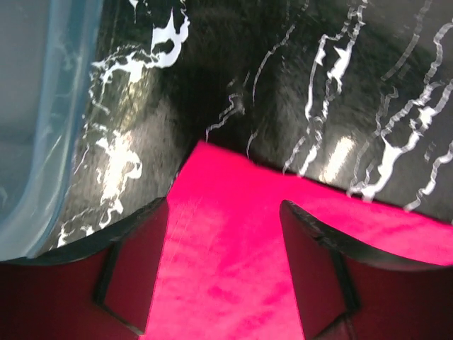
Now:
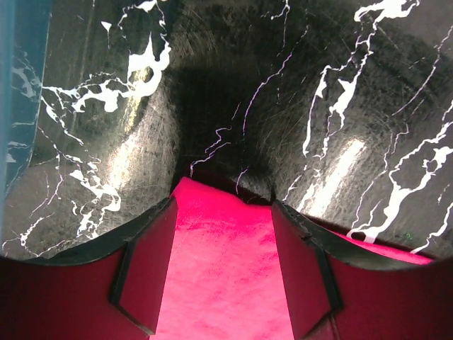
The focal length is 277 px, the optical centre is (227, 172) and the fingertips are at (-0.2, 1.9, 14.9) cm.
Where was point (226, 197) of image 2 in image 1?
[237, 159]
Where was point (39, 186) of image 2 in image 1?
[68, 155]
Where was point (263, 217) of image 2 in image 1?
[272, 178]
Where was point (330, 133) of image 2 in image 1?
[329, 98]
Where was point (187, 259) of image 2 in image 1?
[201, 223]
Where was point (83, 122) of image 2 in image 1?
[110, 92]
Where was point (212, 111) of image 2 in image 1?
[226, 79]
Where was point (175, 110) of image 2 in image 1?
[193, 80]
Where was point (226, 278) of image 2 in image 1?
[237, 240]
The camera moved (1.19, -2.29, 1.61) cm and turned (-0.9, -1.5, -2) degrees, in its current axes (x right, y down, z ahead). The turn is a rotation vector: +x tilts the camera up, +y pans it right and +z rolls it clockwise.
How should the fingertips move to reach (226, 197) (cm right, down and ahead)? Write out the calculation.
Same point in image 1: (237, 159)
Lens distortion: small
Without the rotation = (237, 159) rotated by (0.9, 1.5, 2) degrees = (245, 155)
Disparity in y = 155 − 197 = -42 px
Pixels from centre = 155 − 172 = -17 px
Depth = (focal length × move down − pixels from centre × move ahead) / disparity = (277 × (-2.29) − (-17) × 1.61) / (-42) = (-634.33 − (-27.37)) / (-42) = -606.96 / (-42) = 14.5 cm
Right of the camera = (x − centre x) × depth / focal length = (226 − 227) × 14.5 / 277 = -0.1 cm
Down from the camera = (y − centre y) × depth / focal length = (197 − 172) × 14.5 / 277 = 1.3 cm
From the fingertips = (right, down, depth) − fingertips = (-0.1, 1.3, 14.5) − (-0.2, 1.9, 14.9) = (0.1, -0.6, -0.4) cm
Between the fingers? yes
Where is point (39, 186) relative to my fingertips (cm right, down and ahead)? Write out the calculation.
Same point in image 1: (68, 155)
Lens distortion: small
Without the rotation = (68, 155) rotated by (0.9, 1.5, 2) degrees = (78, 146)
Disparity in y = 146 − 186 = -40 px
Pixels from centre = 146 − 172 = -26 px
Depth = (focal length × move down − pixels from centre × move ahead) / disparity = (277 × (-2.29) − (-26) × 1.61) / (-40) = (-634.33 − (-41.86)) / (-40) = -592.47 / (-40) = 14.8 cm
Right of the camera ≈ -10.2 cm
Down from the camera ≈ 0.8 cm
From the fingertips = (right, down, depth) − fingertips = (-10.2, 0.8, 14.8) − (-0.2, 1.9, 14.9) = (-10.0, -1.1, -0.1) cm
Between the fingers? no
